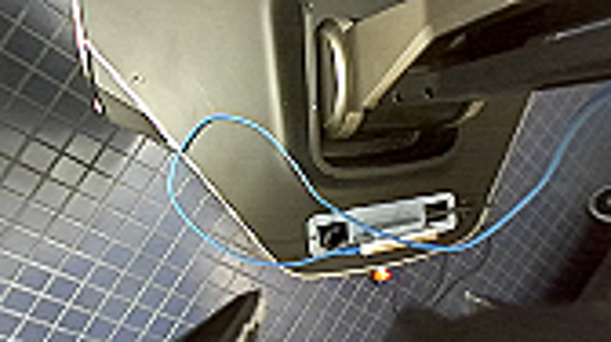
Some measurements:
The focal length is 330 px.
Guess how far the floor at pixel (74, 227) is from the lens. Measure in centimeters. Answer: 62.2 centimeters
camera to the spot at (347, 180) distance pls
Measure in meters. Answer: 0.407 meters
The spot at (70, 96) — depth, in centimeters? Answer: 57.6 centimeters
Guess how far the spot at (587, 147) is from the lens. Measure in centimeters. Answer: 102.2 centimeters
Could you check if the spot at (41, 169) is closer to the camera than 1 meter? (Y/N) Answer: Y
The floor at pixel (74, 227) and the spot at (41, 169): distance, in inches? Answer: 4.8 inches
